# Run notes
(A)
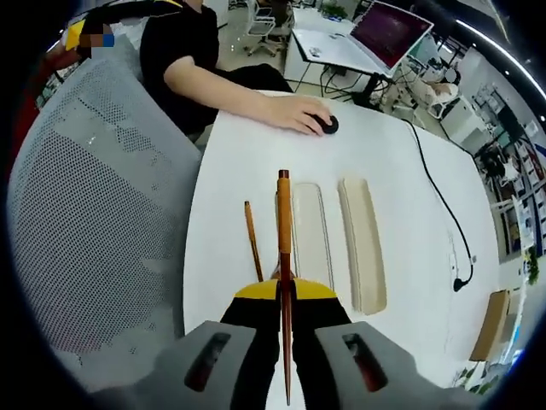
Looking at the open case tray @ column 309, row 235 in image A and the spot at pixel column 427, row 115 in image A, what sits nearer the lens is the open case tray @ column 309, row 235 in image A.
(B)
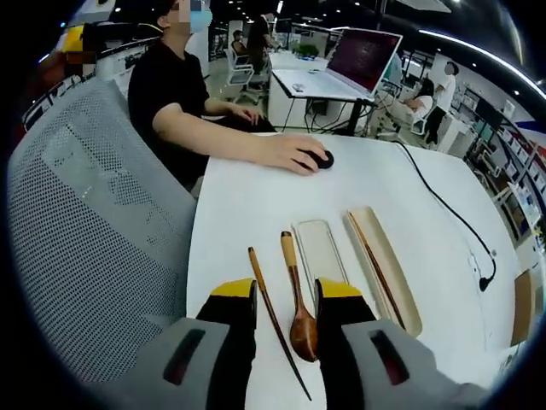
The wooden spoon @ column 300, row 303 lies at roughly 198 millimeters from the camera.
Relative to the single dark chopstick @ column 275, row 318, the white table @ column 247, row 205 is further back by 112 millimeters.
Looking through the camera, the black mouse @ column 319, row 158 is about 363 millimeters away.
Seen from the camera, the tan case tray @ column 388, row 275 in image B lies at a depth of 217 millimeters.
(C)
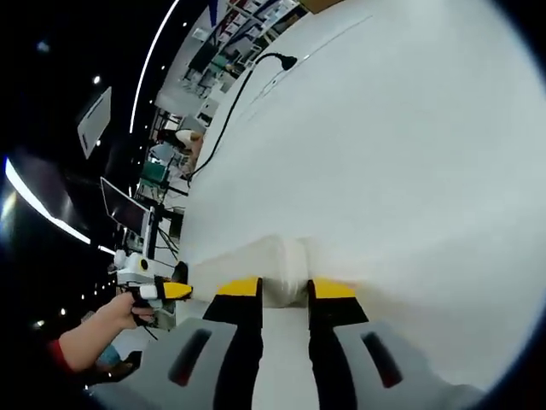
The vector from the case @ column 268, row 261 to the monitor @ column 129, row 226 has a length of 874 millimeters.
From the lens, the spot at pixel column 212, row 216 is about 322 millimeters away.
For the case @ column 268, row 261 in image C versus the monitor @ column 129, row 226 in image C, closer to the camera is the case.
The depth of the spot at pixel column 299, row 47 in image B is 2179 millimeters.
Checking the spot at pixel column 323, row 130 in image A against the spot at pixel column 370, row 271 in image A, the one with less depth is the spot at pixel column 370, row 271 in image A.
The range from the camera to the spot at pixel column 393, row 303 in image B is 190 millimeters.
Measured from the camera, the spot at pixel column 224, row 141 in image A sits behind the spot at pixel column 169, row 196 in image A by 80 millimeters.
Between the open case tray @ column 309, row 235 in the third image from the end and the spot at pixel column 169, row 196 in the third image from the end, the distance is 233 millimeters.
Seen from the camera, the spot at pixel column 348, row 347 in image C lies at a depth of 44 millimeters.
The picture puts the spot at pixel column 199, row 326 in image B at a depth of 56 millimeters.
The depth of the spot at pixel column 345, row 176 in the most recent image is 135 millimeters.
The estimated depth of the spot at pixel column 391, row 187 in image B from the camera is 361 millimeters.
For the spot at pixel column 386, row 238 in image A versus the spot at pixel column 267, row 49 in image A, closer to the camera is the spot at pixel column 386, row 238 in image A.
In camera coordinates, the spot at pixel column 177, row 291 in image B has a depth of 210 millimeters.
